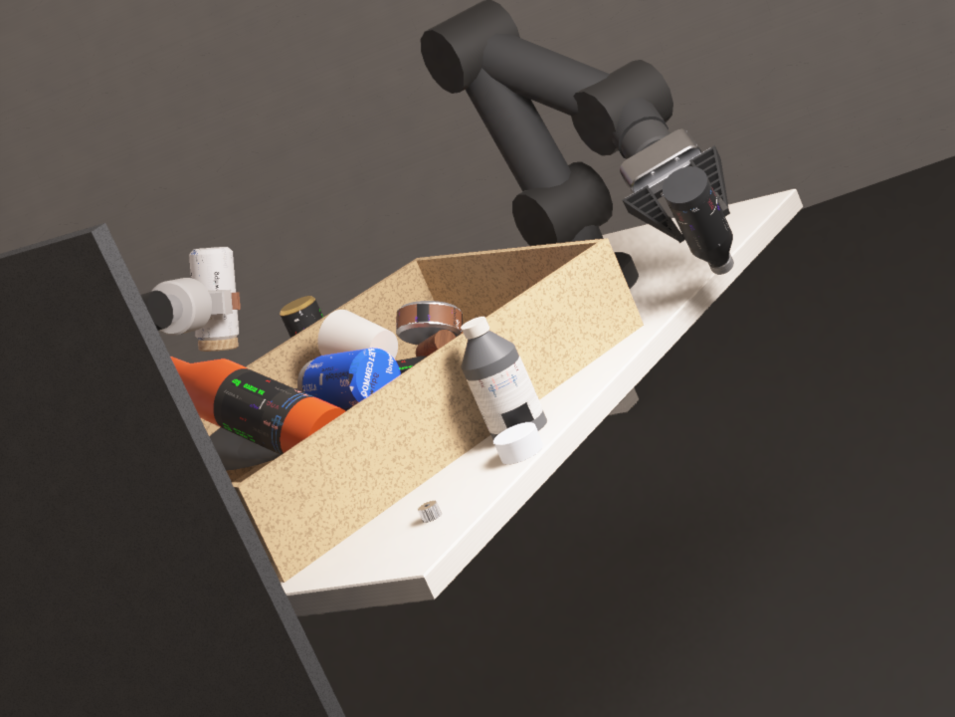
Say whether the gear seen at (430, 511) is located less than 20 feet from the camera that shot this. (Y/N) Y
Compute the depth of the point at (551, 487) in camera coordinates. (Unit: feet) 15.3 feet, roughly.
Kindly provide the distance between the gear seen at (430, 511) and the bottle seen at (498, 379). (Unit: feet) Just about 0.6 feet.
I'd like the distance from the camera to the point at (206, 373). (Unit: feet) Roughly 8.3 feet.
